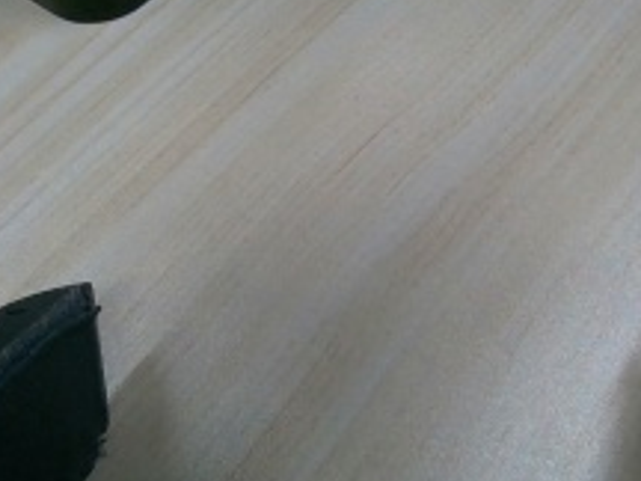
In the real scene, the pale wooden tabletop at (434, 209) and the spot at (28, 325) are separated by three inches, point to point.
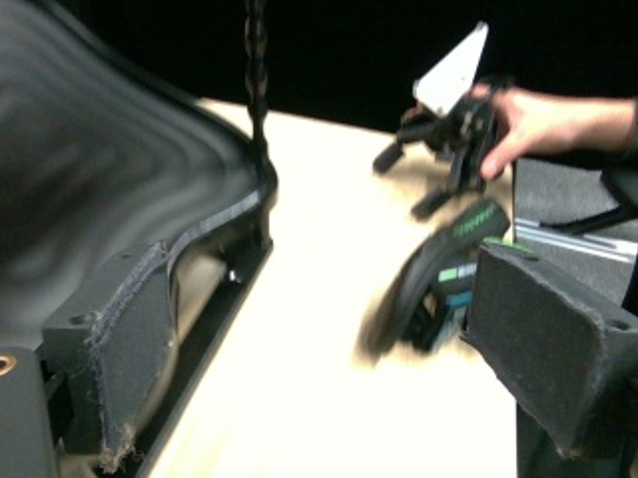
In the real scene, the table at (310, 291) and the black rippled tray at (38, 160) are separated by nine inches, point to point.
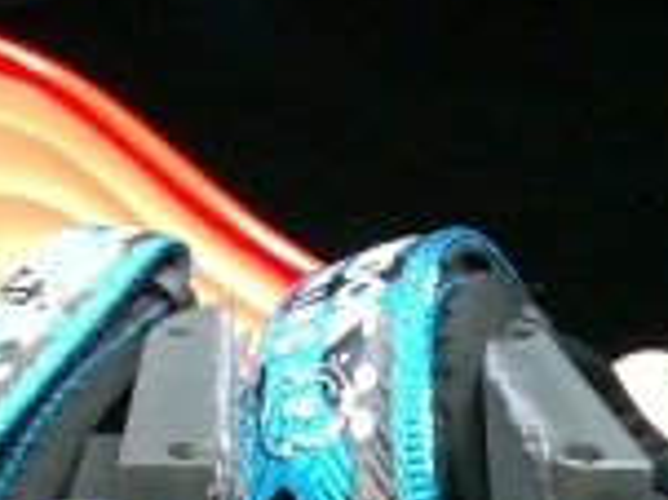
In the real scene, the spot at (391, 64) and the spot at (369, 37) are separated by two inches, point to point.
